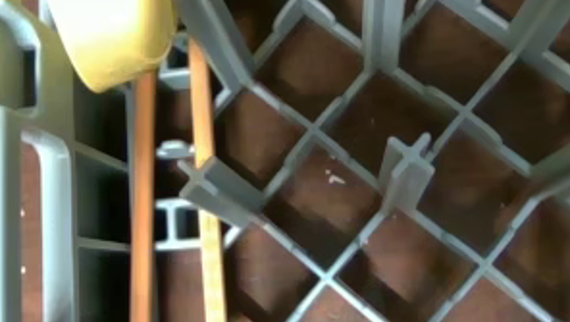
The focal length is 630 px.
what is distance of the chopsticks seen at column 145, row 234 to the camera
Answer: 23.3 centimeters or so.
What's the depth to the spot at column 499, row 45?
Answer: About 24.7 centimeters.
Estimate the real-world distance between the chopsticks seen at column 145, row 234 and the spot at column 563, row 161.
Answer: Around 14.6 centimeters.
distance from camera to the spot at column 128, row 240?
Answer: Around 24.0 centimeters.
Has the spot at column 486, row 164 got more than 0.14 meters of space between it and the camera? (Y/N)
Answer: Y
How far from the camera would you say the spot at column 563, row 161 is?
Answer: I'd say 19.5 centimeters.
